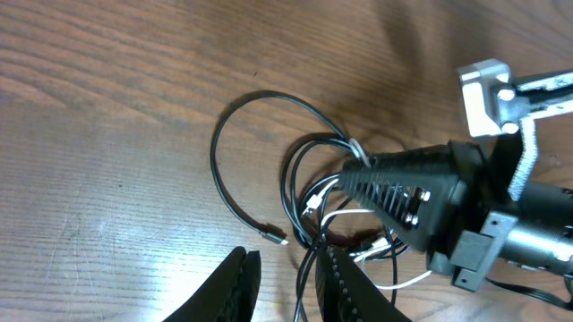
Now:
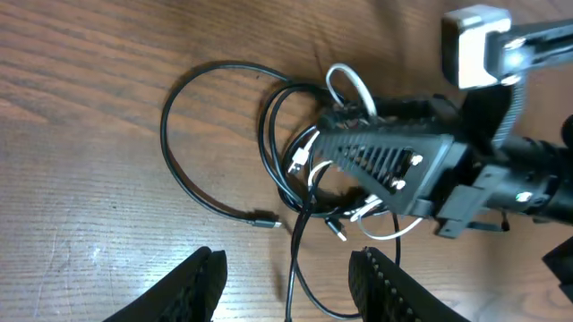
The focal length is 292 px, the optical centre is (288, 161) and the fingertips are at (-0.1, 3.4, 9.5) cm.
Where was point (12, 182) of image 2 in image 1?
[35, 157]
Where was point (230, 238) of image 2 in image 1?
[224, 222]
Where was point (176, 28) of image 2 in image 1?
[182, 27]
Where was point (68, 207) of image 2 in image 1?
[80, 182]
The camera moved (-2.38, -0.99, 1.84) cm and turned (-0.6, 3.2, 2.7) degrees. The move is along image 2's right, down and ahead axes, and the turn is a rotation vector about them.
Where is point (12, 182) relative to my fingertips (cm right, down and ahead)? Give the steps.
In image 1: (35, 157)
Lens distortion: small
Corrected for the turn = (35, 157) rotated by (0.6, -3.2, -2.7) degrees = (5, 167)
Parallax in y = 167 - 182 = -15 px
Pixels from centre = 167 - 161 = 6 px
Depth = (focal length * move down - pixels from centre * move ahead) / parallax = (292 * (-0.99) - 6 * 1.84) / (-15) = (-289.08 - 11.04) / (-15) = -300.12 / (-15) = 20.0 cm
Right of the camera: about -19.1 cm
Down from the camera: about 1.4 cm
From the fingertips = (right, down, depth) - fingertips = (-19.1, 1.4, 20.0) - (-0.1, 3.4, 9.5) = (-19.0, -2.0, 10.5) cm
Would closing now pinch that exact spot? no
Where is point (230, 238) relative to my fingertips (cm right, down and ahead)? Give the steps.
In image 1: (224, 222)
Lens distortion: small
Corrected for the turn = (224, 222) rotated by (0.6, -3.2, -2.7) degrees = (210, 223)
Parallax in x = 210 - 230 = -20 px
Pixels from centre = 210 - 288 = -78 px
Depth = (focal length * move right - pixels from centre * move ahead) / parallax = (292 * (-2.38) - (-78) * 1.84) / (-20) = (-694.96 - (-143.52)) / (-20) = -551.44 / (-20) = 27.6 cm
Right of the camera = (x - centre x) * depth / focal length = (230 - 288) * 27.6 / 292 = -5.5 cm
Down from the camera = (y - centre y) * depth / focal length = (238 - 161) * 27.6 / 292 = 7.3 cm
From the fingertips = (right, down, depth) - fingertips = (-5.5, 7.3, 27.6) - (-0.1, 3.4, 9.5) = (-5.4, 3.9, 18.1) cm
Would closing now pinch that exact spot? no
